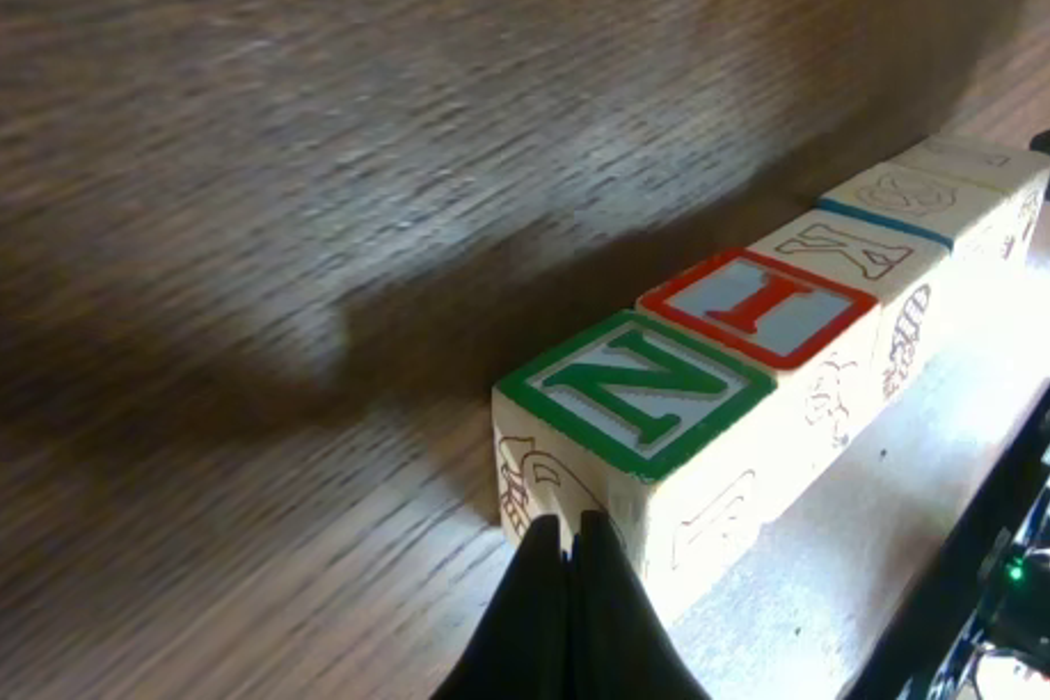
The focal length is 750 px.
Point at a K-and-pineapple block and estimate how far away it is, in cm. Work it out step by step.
Pixel: (845, 250)
Opposite edges: (820, 212), (927, 360)
Apparent size = √((927 − 820)² + (360 − 212)²) = 183 px
True size ≈ 3.7 cm
Distance from the camera = focal length × true size / apparent size = 750 × 3.7 / 183 = 15.2 cm
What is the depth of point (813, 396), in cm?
11.4
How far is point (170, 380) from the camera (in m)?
0.072
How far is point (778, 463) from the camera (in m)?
0.113
